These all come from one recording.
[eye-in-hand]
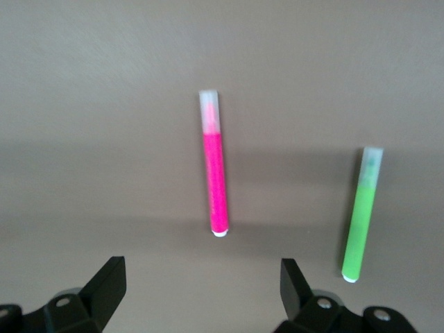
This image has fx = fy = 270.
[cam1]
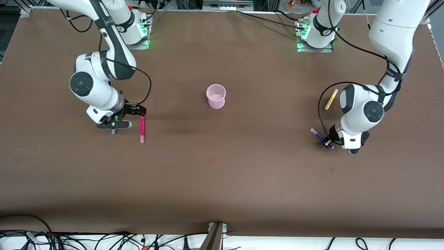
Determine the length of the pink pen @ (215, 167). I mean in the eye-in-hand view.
around 0.135 meters
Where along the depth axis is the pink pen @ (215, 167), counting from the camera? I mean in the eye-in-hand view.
0.240 meters from the camera.
